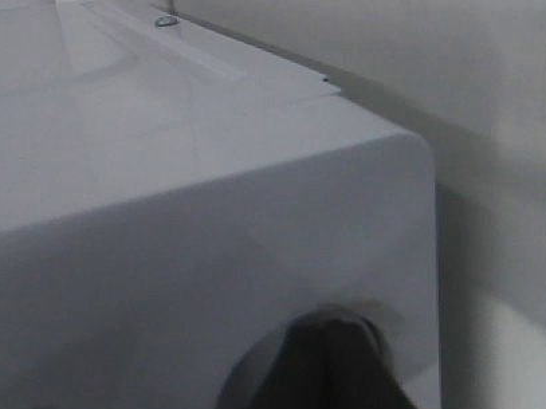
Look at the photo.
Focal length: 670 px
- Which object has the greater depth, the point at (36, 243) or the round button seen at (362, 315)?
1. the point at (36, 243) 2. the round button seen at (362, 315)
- 2
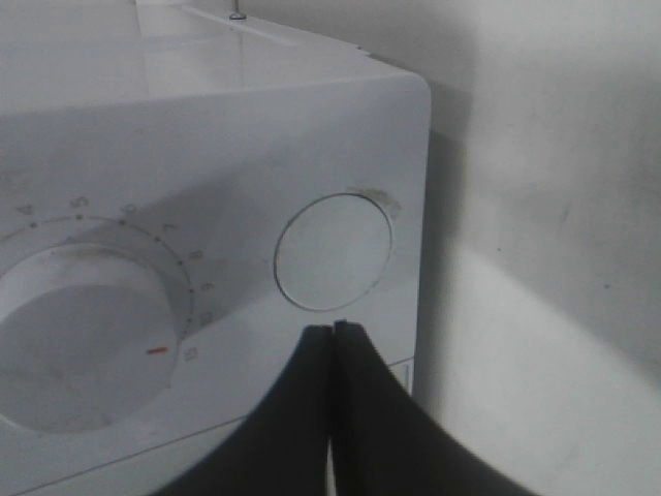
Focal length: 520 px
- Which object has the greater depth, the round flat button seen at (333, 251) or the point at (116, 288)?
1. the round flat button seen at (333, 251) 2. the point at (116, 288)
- 1
